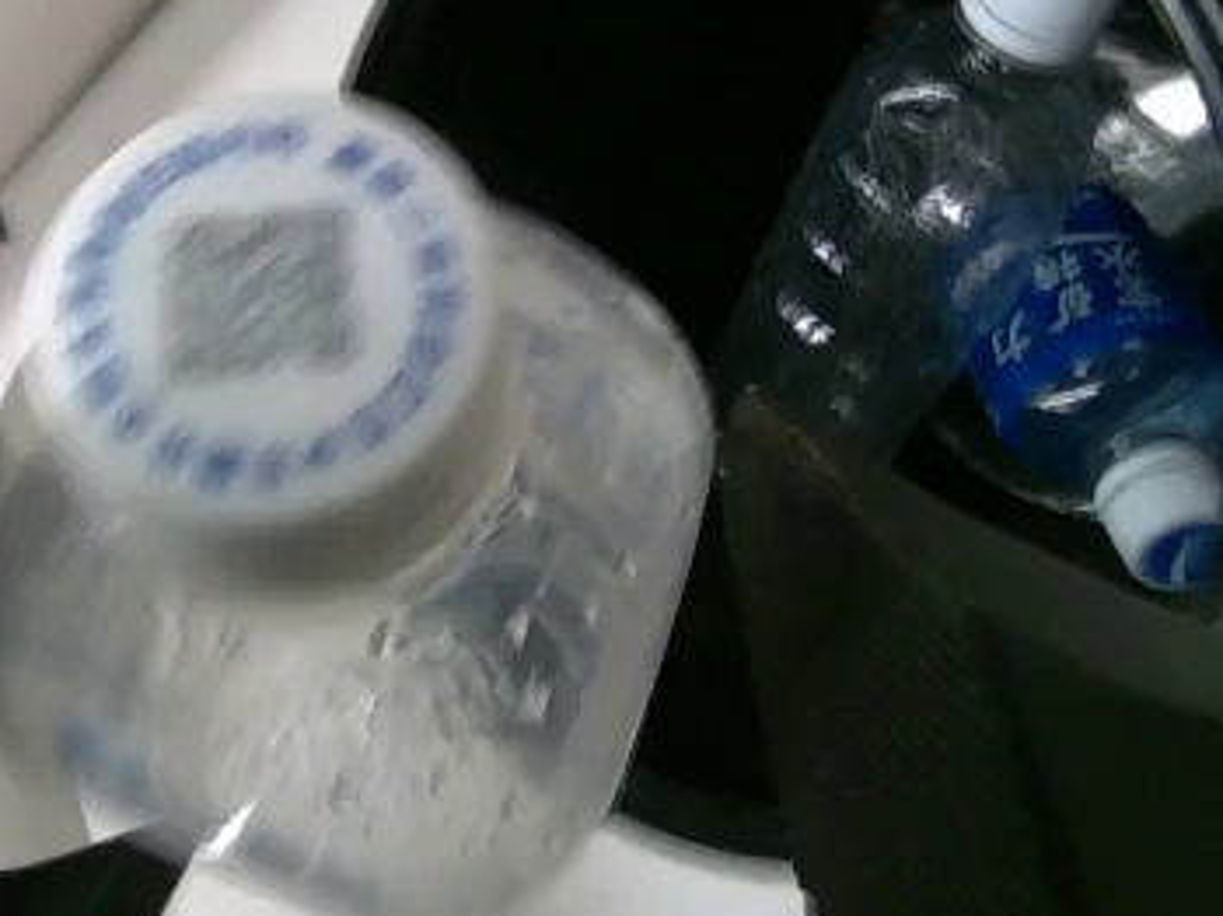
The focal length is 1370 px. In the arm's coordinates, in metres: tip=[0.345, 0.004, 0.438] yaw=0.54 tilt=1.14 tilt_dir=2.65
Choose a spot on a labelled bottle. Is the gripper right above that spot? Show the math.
Labelled bottle: pixel (948, 162)
Going straight down, the gripper lands at: (358, 414)
Offset right in the picture ≈ -0.036 m (measured parallel to the ground, though from here the point appears right of the landing spot)
Offset up in the picture ≈ 0.040 m
Picture right, in the arm's axes = (cos(yaw), sin(yaw)) = (cos(0.54), sin(0.54)) = (0.858, 0.514)
Picture up, in the arm's axes = (-sin(yaw), cos(yaw)) = (-0.514, 0.858)
Move = offset right × picture right + offset up × picture up = -0.036 × (0.858, 0.514) + 0.040 × (-0.514, 0.858) = (-0.051, 0.016) m
Goal = tip + move = (0.345, 0.004) + (-0.051, 0.016) = (0.294, 0.020) m
Distance to move = √((-0.051)² + 0.016²) = 0.053 m
Lined up (within 0.02 m)? 0.053 ≥ 0.02, so no
